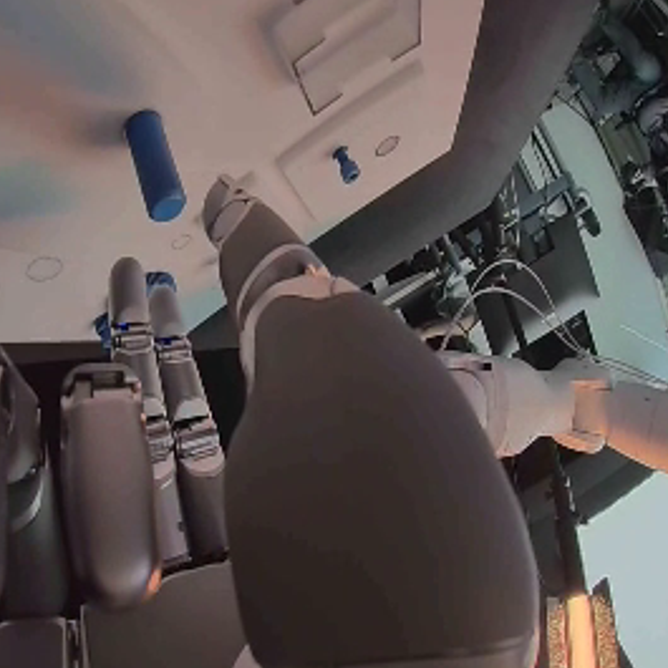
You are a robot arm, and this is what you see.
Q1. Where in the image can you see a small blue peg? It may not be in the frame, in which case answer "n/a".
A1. x=155, y=165

